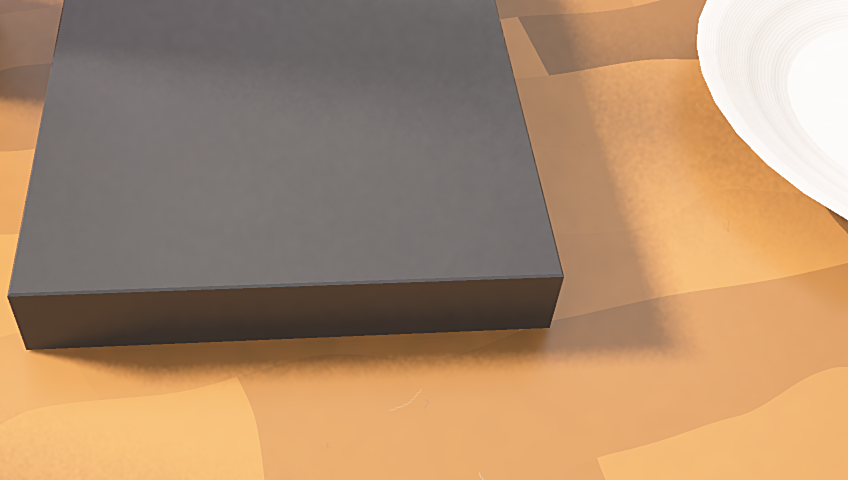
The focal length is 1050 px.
In camera coordinates, pixel (33,452) has a depth of 36 centimeters.
In the real scene, pixel (18,194) and pixel (491,145) are separated by 20 centimeters, point to point.
Pixel (491,145) is at a depth of 42 centimeters.
